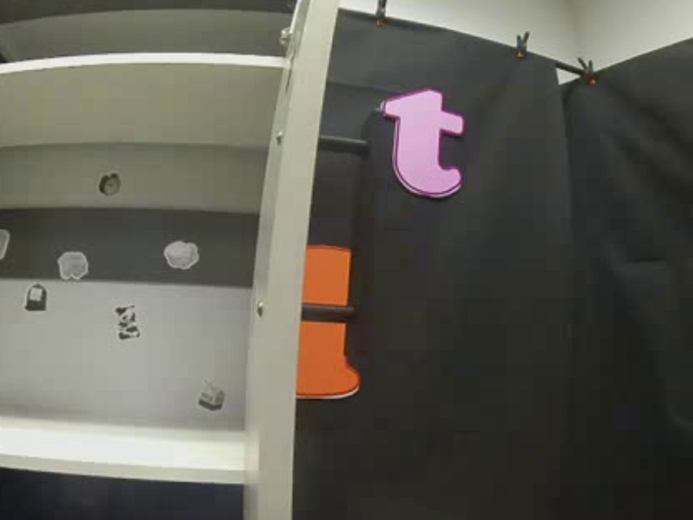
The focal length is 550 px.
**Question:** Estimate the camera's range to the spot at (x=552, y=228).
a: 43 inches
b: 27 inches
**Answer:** a: 43 inches

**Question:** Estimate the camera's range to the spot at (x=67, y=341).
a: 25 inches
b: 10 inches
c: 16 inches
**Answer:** a: 25 inches

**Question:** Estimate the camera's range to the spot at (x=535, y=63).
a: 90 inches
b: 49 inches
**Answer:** b: 49 inches

